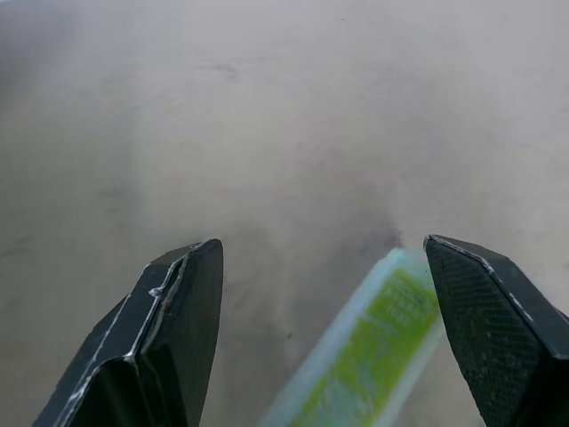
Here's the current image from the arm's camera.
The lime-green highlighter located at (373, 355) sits 9.3 centimeters from the camera.
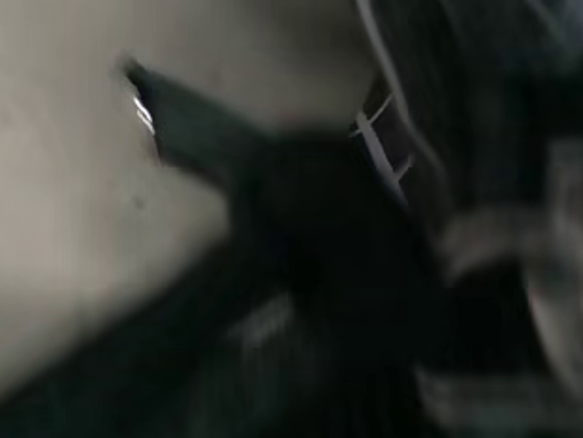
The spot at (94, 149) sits 10.6 centimeters from the camera.
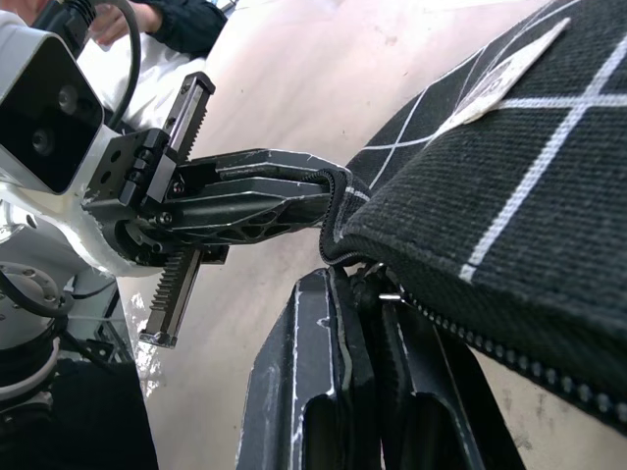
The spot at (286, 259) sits 23.5 centimeters from the camera.
